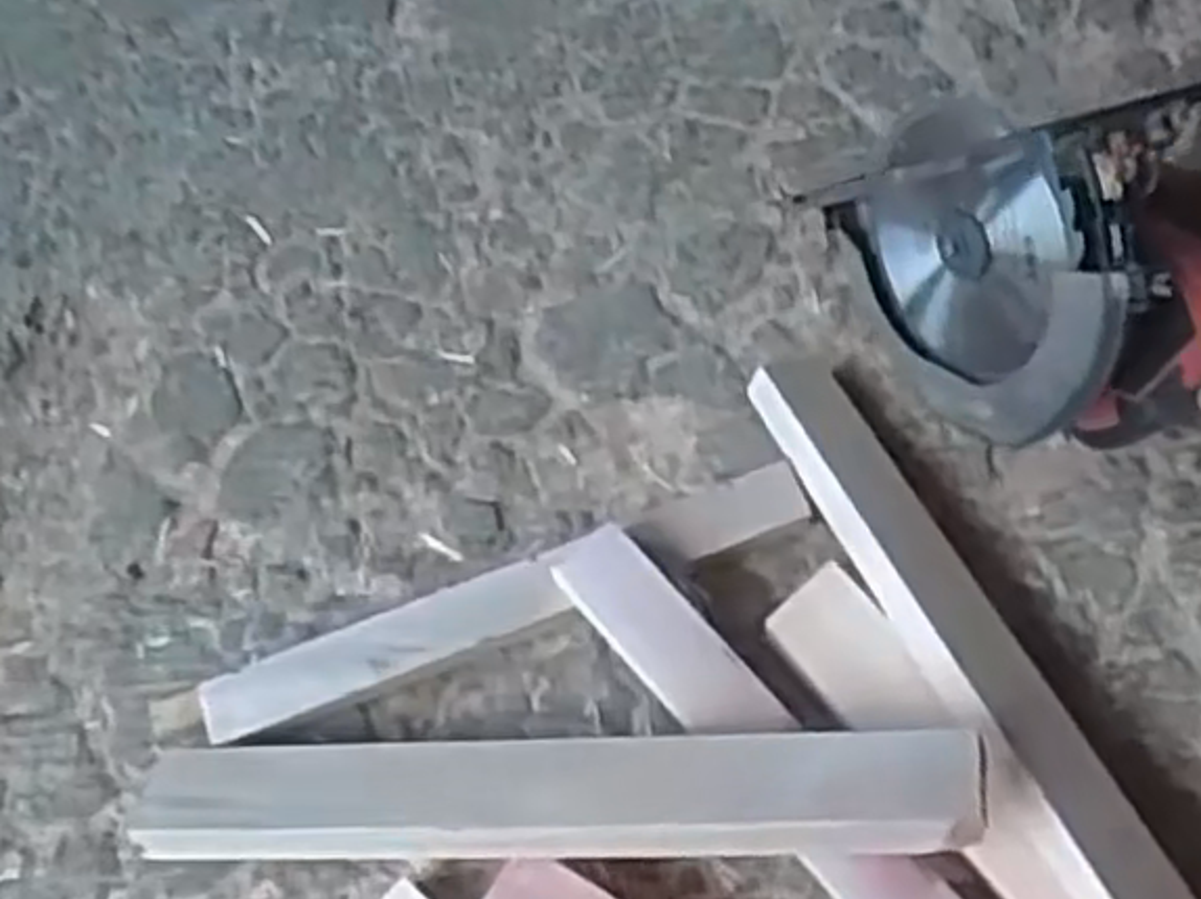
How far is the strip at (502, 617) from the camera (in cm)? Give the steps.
Opposite edges: (201, 720), (803, 488)
Real span ~ 37.6 cm
Apparent span = sqrt((803 - 201)**2 + (720 - 488)**2) = 645 px
Focal length ~ 1380 px
Depth = focal length * real span / apparent span = 1380 * 37.6 / 645 = 80.4 cm
